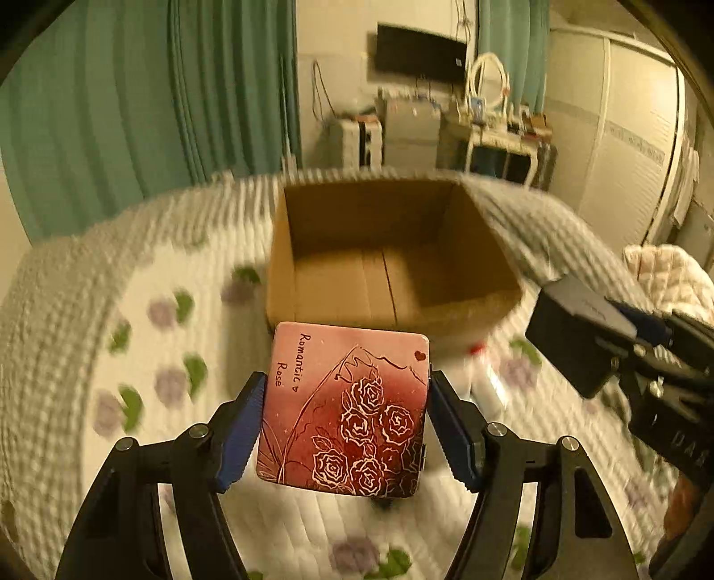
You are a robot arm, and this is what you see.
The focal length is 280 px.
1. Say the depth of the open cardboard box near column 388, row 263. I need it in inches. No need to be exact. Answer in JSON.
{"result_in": 14}
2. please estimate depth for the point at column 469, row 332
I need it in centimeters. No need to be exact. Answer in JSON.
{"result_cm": 22}
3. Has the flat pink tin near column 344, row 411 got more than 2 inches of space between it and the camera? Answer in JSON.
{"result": true}
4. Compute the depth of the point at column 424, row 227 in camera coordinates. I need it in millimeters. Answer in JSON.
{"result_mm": 339}
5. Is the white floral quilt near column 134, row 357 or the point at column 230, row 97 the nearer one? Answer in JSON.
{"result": "white floral quilt near column 134, row 357"}
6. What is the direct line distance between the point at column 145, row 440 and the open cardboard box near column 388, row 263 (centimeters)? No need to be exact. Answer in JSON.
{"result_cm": 35}
